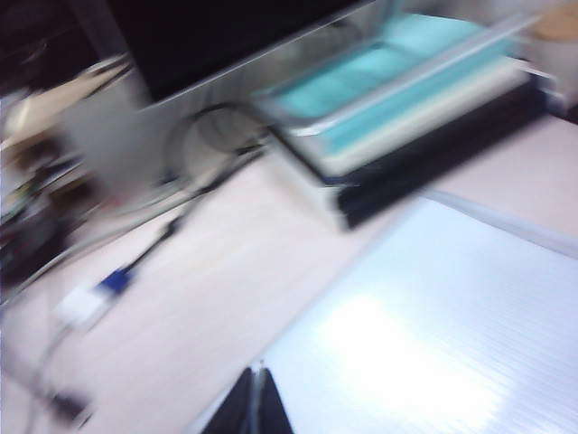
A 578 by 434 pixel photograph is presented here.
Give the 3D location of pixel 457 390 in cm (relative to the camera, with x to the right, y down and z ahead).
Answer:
(11.2, 12.0, 28.8)

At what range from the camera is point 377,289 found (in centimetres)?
37.3

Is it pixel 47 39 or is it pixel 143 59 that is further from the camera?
pixel 47 39

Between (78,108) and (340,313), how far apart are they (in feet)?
1.34

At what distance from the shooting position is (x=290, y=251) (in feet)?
1.46

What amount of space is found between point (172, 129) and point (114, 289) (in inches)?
9.26

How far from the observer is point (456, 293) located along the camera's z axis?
0.34 metres

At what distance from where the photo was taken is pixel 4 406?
40.1cm

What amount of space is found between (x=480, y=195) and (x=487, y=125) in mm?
91

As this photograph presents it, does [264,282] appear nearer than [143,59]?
No

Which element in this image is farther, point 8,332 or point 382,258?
point 8,332

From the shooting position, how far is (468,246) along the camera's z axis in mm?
378

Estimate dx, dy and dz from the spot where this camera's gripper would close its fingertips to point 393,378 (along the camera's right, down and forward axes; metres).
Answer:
(0.082, 0.082, 0.213)

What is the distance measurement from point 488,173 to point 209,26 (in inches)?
12.52

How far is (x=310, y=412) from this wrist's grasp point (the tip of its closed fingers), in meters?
0.24

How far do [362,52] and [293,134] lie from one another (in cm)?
17.8

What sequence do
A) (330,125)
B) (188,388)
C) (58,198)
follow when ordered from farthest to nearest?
(58,198)
(330,125)
(188,388)

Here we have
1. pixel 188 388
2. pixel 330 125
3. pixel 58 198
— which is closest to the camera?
pixel 188 388

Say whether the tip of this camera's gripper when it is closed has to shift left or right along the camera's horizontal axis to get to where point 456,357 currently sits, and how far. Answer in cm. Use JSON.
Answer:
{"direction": "right", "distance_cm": 12.8}

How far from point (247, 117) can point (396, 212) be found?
278mm

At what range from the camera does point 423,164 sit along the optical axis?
17.47 inches

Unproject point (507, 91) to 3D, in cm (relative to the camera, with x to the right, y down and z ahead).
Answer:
(23.8, -14.3, 46.6)

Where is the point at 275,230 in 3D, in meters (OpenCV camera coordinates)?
(-0.024, 0.014, 0.478)

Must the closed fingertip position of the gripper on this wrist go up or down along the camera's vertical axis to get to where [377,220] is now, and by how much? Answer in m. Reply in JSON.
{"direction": "up", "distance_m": 0.036}

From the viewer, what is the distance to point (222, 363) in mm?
365

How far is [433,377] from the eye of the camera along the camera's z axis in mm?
300

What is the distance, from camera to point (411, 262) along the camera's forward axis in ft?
1.26
